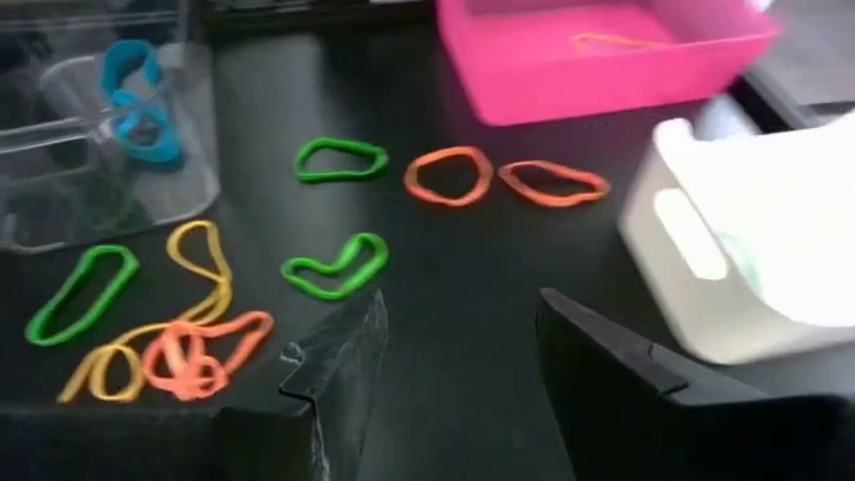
Question: The pink basket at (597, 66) — depth? Give it in centimetres. Format: JSON
Answer: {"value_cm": 33.4}

Question: Which horizontal and vertical shift centers the end effector on the pink basket? Give it in centimetres. Format: JSON Positive means left and up.
Answer: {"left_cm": -12.2, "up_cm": 6.2}

